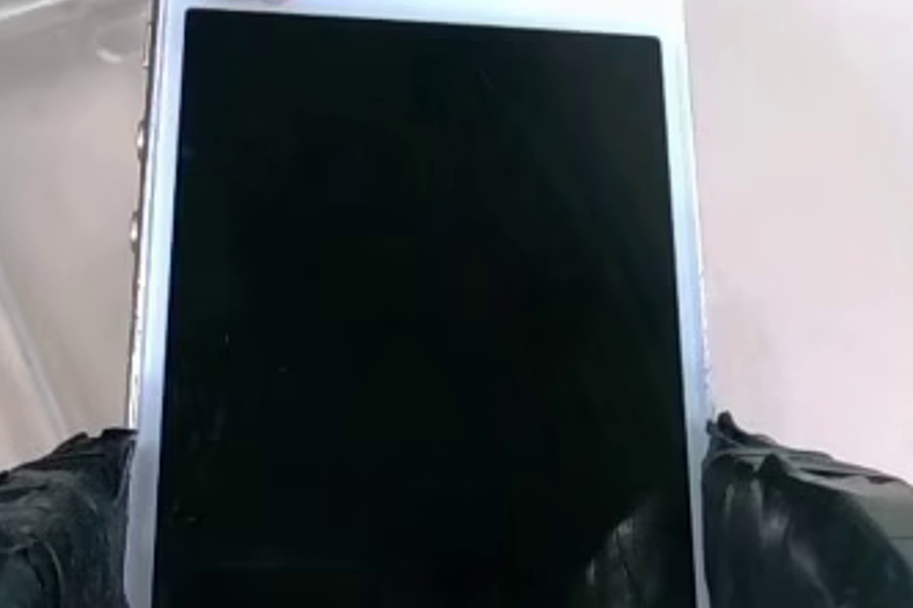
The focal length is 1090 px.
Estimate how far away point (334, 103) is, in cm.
11.1
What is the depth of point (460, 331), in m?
0.10
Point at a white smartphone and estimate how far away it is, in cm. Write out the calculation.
Position in the image: (413, 477)
Opposite edges: (138, 469), (699, 469)
Size in the image = 699 − 138 = 561 px
Physical size ≈ 5.2 cm
Depth = focal length × physical size / size in the image = 1090 × 5.2 / 561 = 10.1 cm
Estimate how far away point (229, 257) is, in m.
0.11
